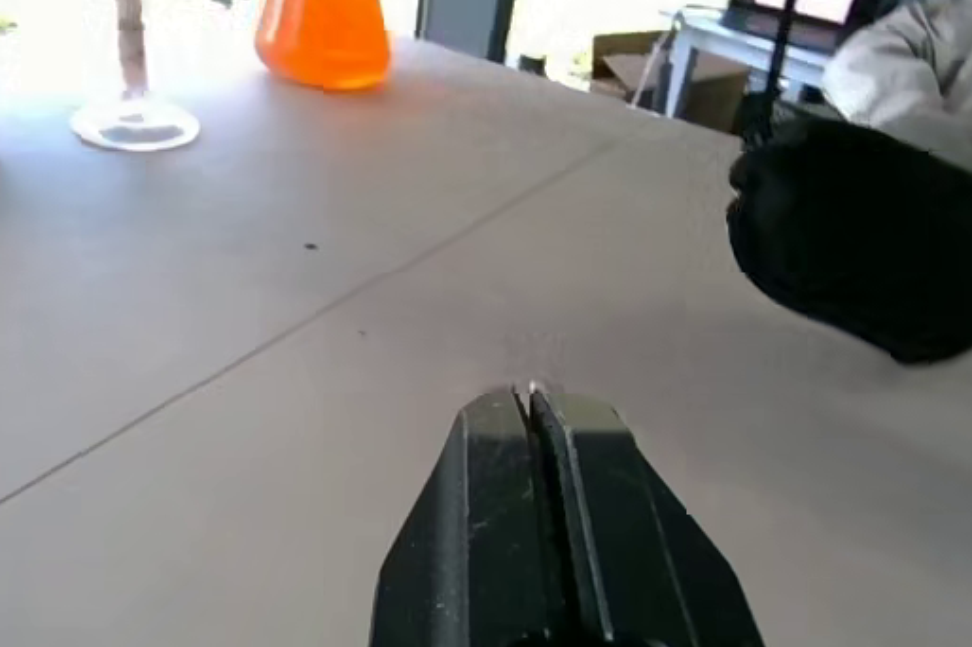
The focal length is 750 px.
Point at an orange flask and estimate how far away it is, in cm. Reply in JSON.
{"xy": [320, 36], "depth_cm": 52.7}
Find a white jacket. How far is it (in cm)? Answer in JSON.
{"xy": [950, 78], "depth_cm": 96.3}
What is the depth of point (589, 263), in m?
0.373
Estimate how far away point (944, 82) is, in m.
0.962
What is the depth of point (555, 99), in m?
0.627
